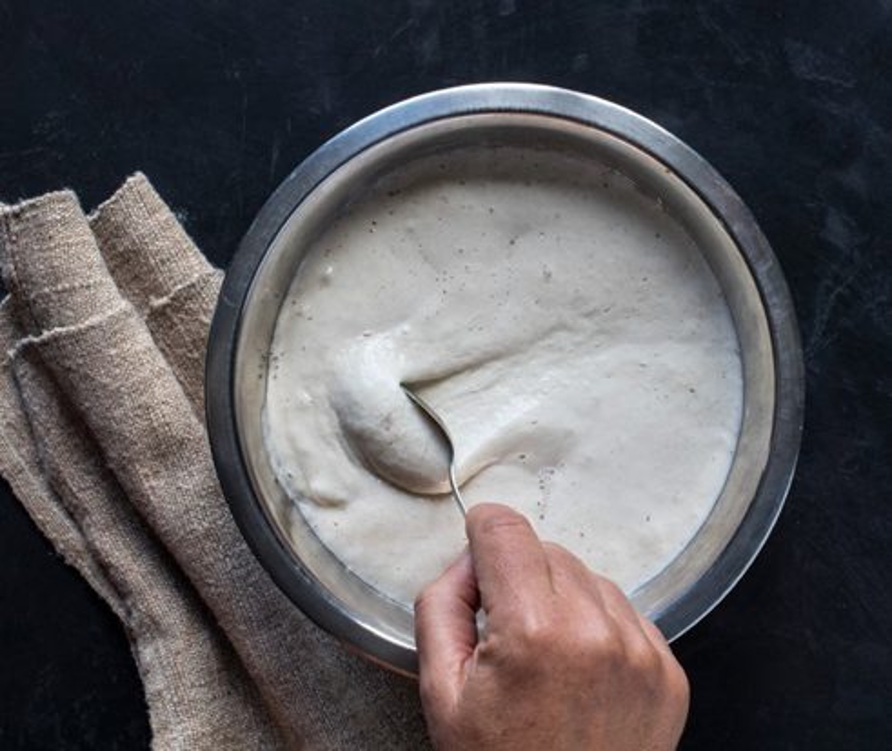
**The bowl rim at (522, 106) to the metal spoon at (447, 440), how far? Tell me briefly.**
Close to 13.8 cm.

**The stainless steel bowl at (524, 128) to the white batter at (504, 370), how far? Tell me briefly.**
Close to 10.0 cm.

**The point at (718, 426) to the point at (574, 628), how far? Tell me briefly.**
Close to 15.4 cm.

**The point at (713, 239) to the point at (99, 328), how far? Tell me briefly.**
Close to 26.6 cm.

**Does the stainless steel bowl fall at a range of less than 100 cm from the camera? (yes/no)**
yes

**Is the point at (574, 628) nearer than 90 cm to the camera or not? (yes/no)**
yes

